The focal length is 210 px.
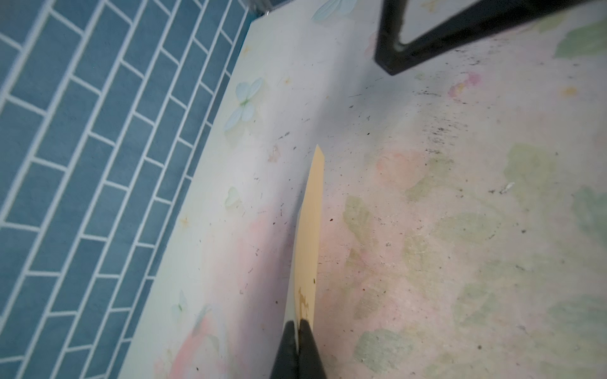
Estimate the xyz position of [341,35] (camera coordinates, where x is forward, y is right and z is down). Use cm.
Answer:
(32.2, 7.0, -24.4)

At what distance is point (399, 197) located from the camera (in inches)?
8.41

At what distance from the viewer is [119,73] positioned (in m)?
0.359

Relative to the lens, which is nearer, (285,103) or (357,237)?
(357,237)

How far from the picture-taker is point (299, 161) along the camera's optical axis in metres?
0.301

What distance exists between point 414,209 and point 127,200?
1.553 ft

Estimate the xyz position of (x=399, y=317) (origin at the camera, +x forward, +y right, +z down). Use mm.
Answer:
(187, 92, 91)

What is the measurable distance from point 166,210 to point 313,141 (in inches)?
13.93

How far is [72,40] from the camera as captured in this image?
0.313 m

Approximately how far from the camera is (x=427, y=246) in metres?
0.189

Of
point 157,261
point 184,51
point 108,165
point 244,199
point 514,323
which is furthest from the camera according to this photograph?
point 157,261

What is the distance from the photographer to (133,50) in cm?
36.6

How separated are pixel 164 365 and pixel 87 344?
0.177 meters

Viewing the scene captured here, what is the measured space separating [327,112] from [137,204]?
0.388 meters

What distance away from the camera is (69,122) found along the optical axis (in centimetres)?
32.5

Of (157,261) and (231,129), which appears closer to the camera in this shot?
(231,129)

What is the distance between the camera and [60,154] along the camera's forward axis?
1.063ft

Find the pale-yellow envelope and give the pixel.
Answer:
(312, 213)
